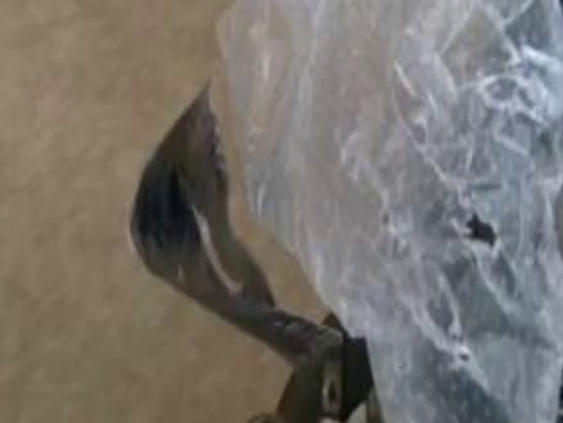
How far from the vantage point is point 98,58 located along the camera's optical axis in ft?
1.760

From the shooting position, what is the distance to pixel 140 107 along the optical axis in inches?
20.59

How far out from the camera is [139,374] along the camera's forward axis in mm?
446

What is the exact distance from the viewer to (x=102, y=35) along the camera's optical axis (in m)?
0.544

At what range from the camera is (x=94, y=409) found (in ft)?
1.432

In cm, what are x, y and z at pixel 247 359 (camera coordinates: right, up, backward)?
(-2.3, -8.0, -45.7)

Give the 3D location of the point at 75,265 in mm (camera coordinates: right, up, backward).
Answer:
(-144, -30, -472)

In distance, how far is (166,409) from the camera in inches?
17.30

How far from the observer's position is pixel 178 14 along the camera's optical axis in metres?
0.558

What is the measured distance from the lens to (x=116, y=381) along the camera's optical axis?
0.444 m

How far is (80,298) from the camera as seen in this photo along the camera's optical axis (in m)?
0.463

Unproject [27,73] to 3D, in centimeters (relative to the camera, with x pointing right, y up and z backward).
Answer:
(-19.3, 7.9, -52.6)
